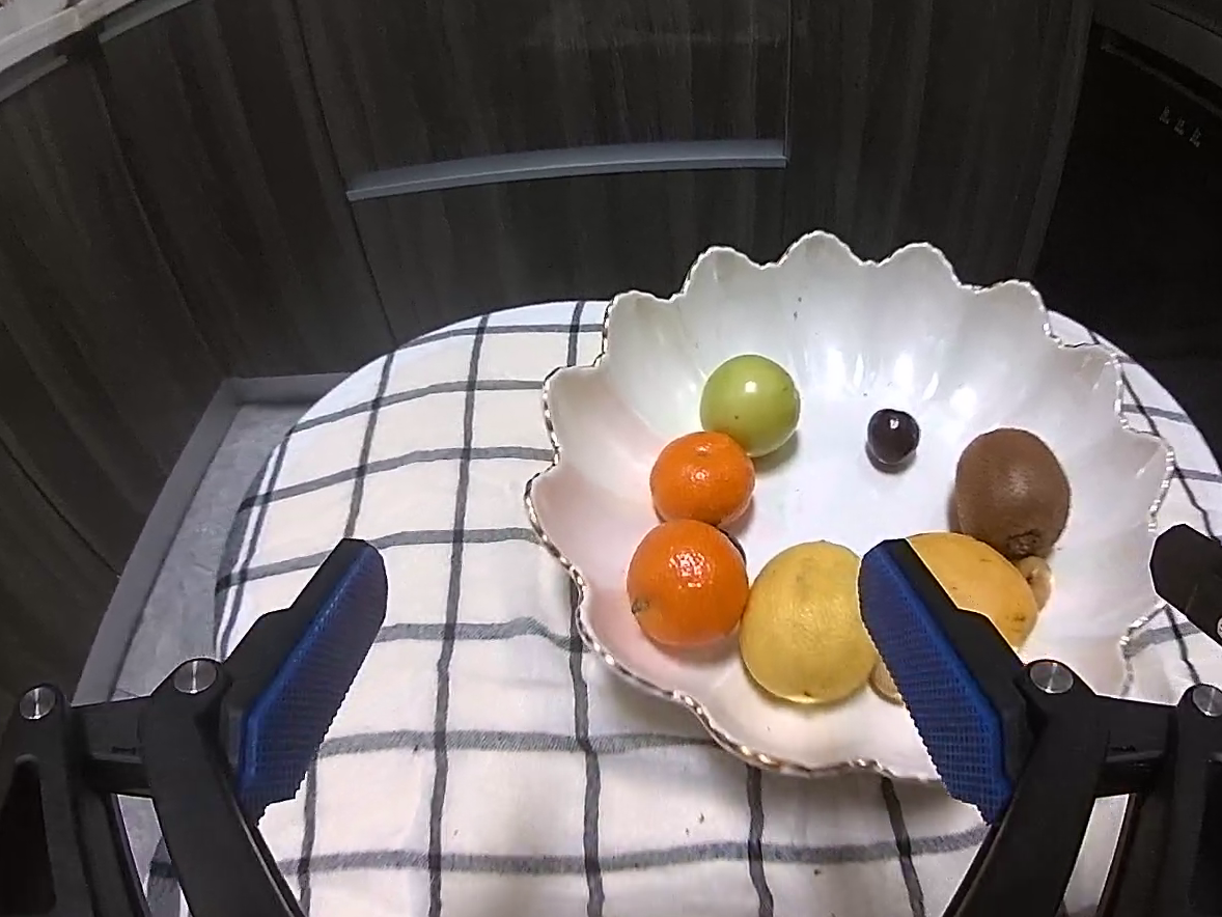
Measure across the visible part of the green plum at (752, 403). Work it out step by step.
Real size: about 4.9 cm
Endpoints: (708, 376), (795, 429)
Size in pixels = sqrt((795 - 708)^2 + (429 - 376)^2) = 102 px
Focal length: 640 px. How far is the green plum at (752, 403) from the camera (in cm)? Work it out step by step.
Distance = focal length * real size / size in pixels = 640 * 4.9 / 102 = 30.7 cm
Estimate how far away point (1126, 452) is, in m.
0.231
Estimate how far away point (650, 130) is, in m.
0.754
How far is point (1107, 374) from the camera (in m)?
0.252
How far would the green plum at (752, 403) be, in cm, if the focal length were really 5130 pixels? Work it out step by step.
Distance = focal length * real size / size in pixels = 5130 * 4.9 / 102 = 246.4 cm
